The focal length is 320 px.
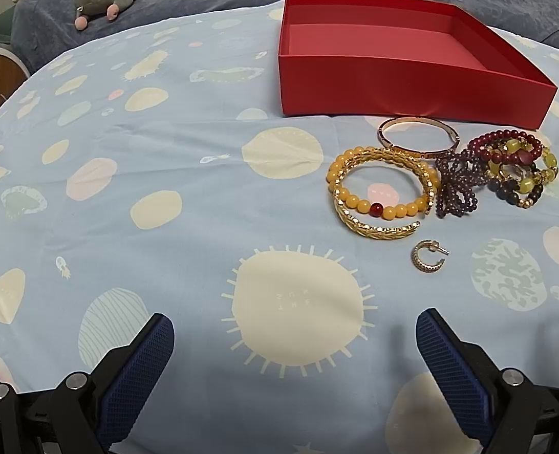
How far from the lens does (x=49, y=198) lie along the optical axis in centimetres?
20.5

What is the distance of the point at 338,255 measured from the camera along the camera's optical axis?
0.518 feet

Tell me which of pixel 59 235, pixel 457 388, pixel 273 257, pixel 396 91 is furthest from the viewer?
pixel 396 91

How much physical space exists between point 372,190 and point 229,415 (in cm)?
14.4

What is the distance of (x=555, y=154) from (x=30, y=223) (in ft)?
1.45

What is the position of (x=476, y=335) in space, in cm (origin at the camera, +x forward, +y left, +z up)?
(12.4, -9.4, -5.3)

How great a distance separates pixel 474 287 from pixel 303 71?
17.4 cm

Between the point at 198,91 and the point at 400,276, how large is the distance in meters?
0.24

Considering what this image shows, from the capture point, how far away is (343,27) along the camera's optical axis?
0.35 metres

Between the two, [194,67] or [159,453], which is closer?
[159,453]

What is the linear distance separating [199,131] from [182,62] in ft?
0.51

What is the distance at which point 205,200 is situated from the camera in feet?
0.61

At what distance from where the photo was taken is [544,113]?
0.19 meters

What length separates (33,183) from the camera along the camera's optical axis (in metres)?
0.22

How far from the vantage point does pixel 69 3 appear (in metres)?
0.75

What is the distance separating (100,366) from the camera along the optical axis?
3.03 inches

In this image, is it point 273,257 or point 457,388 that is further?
point 273,257

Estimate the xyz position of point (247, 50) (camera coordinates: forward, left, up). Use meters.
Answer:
(0.321, 0.038, 0.202)

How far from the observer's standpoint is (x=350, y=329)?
0.440 feet

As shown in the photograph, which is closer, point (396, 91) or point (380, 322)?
point (380, 322)

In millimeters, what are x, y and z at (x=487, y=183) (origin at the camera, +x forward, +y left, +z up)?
(177, -139, 29)

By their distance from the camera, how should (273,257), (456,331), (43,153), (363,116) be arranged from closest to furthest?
(456,331)
(273,257)
(363,116)
(43,153)

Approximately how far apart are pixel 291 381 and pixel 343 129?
0.562ft
